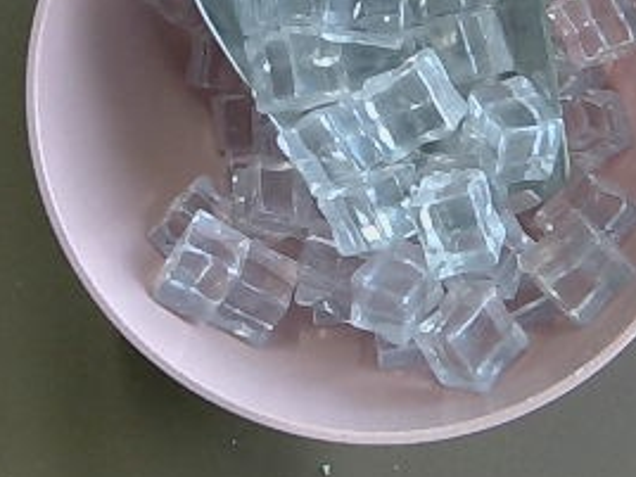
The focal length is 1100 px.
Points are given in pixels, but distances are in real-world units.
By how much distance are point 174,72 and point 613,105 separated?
149 millimetres

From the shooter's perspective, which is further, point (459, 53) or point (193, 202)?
point (193, 202)

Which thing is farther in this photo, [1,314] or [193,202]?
[1,314]

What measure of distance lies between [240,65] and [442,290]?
89 mm

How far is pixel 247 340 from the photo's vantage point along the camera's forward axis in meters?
0.35

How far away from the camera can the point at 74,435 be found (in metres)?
0.42

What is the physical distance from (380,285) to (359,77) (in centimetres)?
6.2

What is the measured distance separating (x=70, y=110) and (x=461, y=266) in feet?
0.41

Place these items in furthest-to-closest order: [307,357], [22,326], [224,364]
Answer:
1. [22,326]
2. [307,357]
3. [224,364]

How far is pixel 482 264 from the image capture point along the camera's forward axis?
314mm

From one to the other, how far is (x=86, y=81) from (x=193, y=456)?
0.15m

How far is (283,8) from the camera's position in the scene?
31.7 cm

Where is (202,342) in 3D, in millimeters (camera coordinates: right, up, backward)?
(-35, -31, -337)

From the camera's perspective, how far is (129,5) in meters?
0.35

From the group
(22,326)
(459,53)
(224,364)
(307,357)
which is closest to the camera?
(459,53)

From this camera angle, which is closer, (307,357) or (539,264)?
(539,264)

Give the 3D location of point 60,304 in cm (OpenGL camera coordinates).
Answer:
(-9.6, -2.4, -41.5)

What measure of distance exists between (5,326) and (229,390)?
134mm

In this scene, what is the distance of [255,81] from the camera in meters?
0.32

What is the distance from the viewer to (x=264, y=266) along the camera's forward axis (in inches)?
13.72

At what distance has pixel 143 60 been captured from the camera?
1.193 feet

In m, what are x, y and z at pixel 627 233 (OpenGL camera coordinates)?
(0.093, 0.002, -0.333)

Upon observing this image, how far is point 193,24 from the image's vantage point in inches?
14.41
